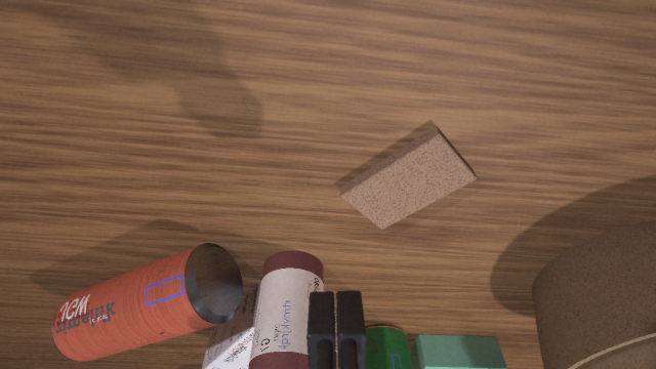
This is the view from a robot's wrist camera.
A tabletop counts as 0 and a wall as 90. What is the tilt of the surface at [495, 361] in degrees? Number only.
90

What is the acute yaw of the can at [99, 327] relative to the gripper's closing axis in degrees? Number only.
26

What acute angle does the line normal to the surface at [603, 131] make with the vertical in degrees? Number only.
0

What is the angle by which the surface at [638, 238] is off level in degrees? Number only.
75

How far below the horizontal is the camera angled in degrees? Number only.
47

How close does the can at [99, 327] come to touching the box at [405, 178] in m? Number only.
0.10

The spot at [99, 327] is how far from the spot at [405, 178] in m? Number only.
0.22

